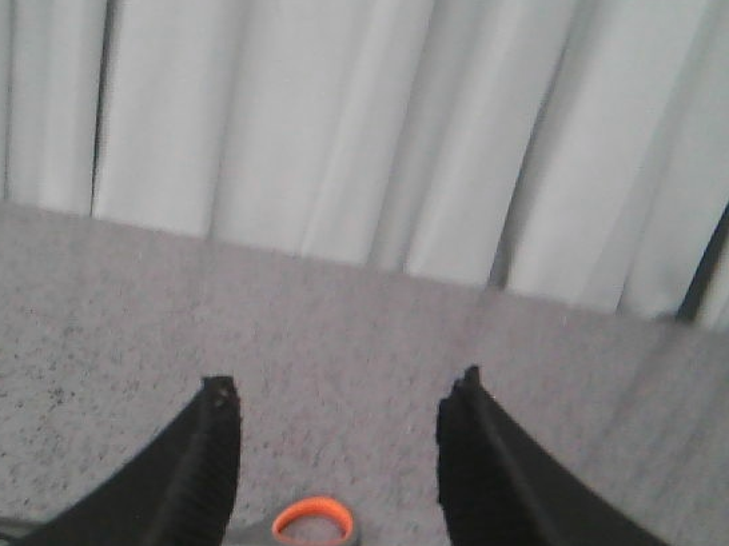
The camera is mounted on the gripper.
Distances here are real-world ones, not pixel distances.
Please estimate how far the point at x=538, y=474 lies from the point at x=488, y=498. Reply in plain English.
About 10 millimetres, straight-line.
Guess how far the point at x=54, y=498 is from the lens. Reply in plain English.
325 millimetres, roughly.
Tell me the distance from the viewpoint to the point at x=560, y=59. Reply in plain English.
About 611 millimetres from the camera.
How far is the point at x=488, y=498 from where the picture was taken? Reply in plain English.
It's 91 millimetres away.
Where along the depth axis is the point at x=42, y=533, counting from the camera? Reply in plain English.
Somewhere near 68 millimetres.
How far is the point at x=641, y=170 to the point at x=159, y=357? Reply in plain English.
Roughly 471 millimetres.
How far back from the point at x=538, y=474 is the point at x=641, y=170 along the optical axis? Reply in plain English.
Just about 549 millimetres.
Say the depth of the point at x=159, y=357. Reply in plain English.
Approximately 437 millimetres.
